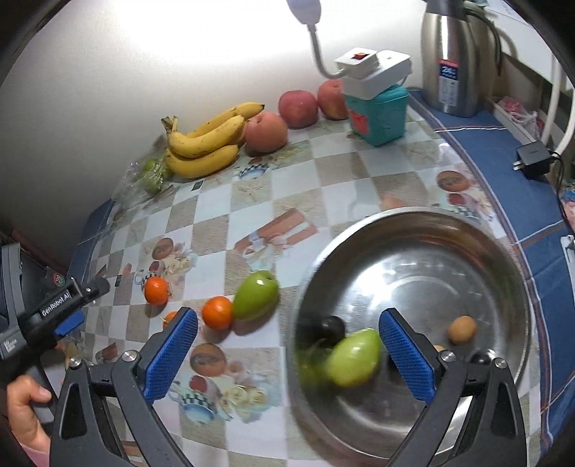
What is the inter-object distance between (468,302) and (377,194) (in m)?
0.164

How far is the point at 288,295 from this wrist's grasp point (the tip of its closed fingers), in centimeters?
9.8

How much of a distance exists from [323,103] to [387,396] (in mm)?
430

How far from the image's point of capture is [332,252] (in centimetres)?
19.8

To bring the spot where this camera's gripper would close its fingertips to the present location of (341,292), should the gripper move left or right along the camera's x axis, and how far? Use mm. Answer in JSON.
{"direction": "right", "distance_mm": 52}

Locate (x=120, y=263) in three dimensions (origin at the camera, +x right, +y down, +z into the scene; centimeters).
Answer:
(-33.9, 3.4, 35.7)

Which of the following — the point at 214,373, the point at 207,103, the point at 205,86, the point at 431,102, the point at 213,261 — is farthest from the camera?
the point at 207,103

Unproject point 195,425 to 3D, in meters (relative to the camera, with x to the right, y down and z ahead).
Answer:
(-0.105, 0.206, 0.176)

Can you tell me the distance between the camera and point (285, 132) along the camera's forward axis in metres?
0.331

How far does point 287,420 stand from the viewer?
16.2 cm

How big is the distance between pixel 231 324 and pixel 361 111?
1.058 feet

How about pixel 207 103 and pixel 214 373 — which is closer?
pixel 214 373

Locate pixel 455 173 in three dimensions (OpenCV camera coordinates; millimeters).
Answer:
(232, -102, 225)

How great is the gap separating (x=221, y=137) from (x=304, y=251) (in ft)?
0.836

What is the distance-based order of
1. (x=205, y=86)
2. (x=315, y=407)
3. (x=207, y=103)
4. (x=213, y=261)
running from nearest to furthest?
(x=315, y=407) → (x=213, y=261) → (x=205, y=86) → (x=207, y=103)

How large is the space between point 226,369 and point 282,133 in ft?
1.133

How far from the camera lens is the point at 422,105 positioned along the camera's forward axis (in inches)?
12.32

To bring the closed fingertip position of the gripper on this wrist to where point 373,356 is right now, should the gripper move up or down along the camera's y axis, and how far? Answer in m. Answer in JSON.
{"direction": "down", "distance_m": 0.049}

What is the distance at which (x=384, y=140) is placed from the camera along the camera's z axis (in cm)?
27.9

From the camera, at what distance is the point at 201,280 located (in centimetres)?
27.1

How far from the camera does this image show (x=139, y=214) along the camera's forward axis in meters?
0.404

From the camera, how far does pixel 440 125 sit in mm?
275

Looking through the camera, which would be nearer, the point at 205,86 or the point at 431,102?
the point at 431,102

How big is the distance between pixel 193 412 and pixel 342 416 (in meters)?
0.168

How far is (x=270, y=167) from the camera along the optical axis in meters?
0.331

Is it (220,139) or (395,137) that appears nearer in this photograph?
(395,137)

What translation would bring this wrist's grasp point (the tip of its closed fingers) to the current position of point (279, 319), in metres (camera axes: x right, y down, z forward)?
(-0.008, 0.037, 0.088)
